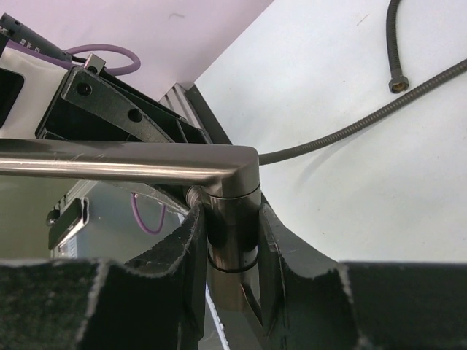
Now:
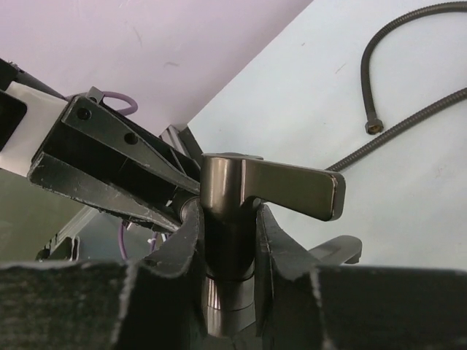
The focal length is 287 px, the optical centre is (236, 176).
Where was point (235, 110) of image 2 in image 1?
[246, 67]
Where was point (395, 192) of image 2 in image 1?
[418, 155]
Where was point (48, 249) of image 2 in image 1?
[58, 210]
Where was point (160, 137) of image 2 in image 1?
[165, 96]
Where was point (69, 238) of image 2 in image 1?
[78, 199]
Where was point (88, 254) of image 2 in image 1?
[99, 215]
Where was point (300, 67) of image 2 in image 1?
[318, 18]
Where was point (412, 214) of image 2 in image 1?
[436, 176]
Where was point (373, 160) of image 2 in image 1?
[396, 120]
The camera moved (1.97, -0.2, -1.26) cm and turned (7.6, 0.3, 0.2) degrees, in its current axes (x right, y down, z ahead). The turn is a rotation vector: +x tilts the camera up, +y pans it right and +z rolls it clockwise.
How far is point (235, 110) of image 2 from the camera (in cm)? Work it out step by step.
Same point in image 1: (246, 67)
Lens distortion: small
Without the rotation = (246, 67) rotated by (-7.6, -0.3, -0.2) degrees = (244, 109)
Parallax in x = 244 - 235 = 9 px, too small to triangulate
Depth by eye ≈ 65.8 cm
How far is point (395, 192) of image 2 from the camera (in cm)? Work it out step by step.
Same point in image 1: (418, 155)
Lens distortion: small
Without the rotation = (418, 155) rotated by (-7.6, -0.3, -0.2) degrees = (416, 193)
Parallax in x = 416 - 395 = 21 px
Pixels from centre = 416 - 236 = 180 px
Depth = (focal length * move right - pixels from centre * move ahead) / parallax = (287 * 1.97 - 180 * (-1.26)) / 21 = (565.39 - (-226.8)) / 21 = 792.19 / 21 = 37.7 cm
